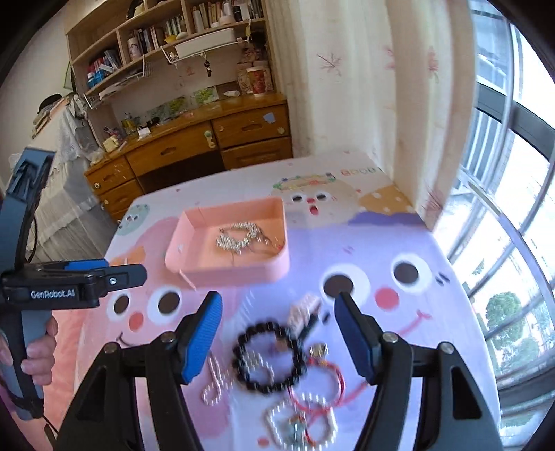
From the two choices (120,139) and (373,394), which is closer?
(373,394)

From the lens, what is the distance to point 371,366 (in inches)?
2.52

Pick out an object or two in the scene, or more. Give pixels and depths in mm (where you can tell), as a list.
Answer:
- curtain (364,86): 367 mm
- pearl bracelet (298,423)
- black bead bracelet (271,357)
- window (513,207)
- red cord (322,381)

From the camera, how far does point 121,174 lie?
0.883 m

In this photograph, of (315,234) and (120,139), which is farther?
(120,139)

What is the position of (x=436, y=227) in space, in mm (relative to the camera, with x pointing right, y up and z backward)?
(263, 19, -281)

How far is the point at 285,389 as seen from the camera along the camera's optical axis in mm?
188

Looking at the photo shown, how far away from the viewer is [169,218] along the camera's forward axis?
42.3 cm

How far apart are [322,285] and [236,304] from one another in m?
0.118

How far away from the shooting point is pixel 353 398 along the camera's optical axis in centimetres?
16.9

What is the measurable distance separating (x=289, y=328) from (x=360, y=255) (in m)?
0.164

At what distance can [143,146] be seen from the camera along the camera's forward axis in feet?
2.667

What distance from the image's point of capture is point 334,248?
1.008ft

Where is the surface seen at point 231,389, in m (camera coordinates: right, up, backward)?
(-0.053, -0.172, -0.194)

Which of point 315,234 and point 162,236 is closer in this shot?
point 315,234

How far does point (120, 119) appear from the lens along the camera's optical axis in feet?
3.422

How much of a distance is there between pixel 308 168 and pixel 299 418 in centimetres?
46.8

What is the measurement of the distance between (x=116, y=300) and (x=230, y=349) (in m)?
0.250
